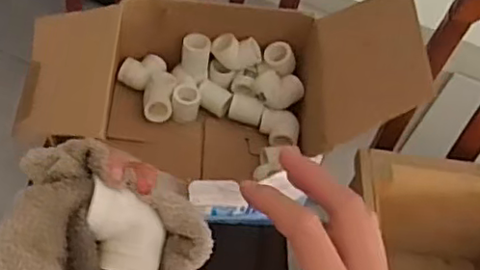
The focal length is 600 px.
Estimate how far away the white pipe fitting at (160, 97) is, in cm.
74.1
